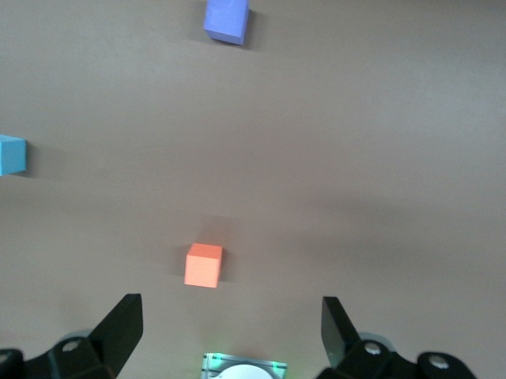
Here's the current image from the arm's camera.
Quick check: width of the orange block @ [202, 257]? A rough figure will do. Reply in plain English.
=> Side to side, the width of the orange block @ [202, 257] is about 7 centimeters.
